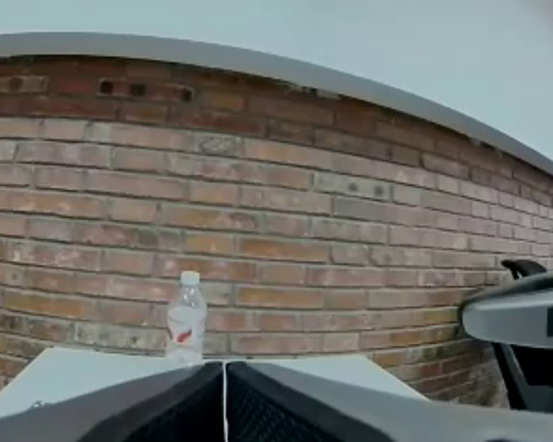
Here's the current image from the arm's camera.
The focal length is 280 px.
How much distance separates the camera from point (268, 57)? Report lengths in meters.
0.562 m
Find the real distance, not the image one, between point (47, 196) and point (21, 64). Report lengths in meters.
0.364 m
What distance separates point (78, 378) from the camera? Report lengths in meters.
0.410 m
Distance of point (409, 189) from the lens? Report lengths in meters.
0.833 m
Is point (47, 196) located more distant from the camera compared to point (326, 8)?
no
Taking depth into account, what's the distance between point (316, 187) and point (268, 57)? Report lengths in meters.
0.330 m
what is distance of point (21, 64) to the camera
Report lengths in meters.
0.481 m
